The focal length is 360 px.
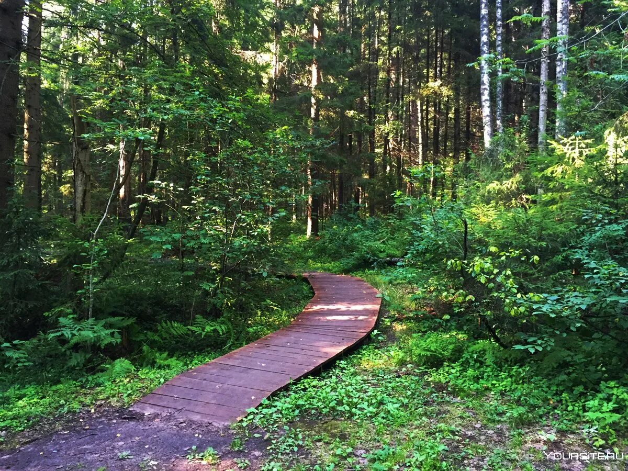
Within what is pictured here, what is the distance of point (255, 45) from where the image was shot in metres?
10.5

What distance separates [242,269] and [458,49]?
17.8m

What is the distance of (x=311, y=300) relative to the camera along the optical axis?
877 centimetres

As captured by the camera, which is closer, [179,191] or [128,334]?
[128,334]

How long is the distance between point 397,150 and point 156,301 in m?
19.3

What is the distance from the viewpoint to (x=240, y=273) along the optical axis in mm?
7668

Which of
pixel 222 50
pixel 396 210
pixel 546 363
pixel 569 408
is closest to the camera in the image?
pixel 569 408

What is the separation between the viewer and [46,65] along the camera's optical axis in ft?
28.6

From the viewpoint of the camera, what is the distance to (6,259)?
547cm

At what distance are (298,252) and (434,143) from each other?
554 inches

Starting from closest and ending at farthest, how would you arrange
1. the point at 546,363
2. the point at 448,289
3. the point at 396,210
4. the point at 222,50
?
the point at 546,363 → the point at 448,289 → the point at 222,50 → the point at 396,210

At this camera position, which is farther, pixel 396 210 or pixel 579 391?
pixel 396 210

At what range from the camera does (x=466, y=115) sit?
2122cm

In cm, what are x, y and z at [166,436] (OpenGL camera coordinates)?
(-138, -187, -336)

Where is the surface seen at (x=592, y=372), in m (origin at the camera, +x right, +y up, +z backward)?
(3.08, -1.52, -4.00)

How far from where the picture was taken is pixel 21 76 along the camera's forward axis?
26.1 feet

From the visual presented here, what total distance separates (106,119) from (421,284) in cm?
1375

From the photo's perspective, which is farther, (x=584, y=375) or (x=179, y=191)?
(x=179, y=191)

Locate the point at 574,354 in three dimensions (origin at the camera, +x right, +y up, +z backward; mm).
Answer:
(3113, -1417, -4320)

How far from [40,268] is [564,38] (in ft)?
37.6

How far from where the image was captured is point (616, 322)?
382 centimetres

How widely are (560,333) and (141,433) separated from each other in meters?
4.89

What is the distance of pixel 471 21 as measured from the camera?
59.1 feet
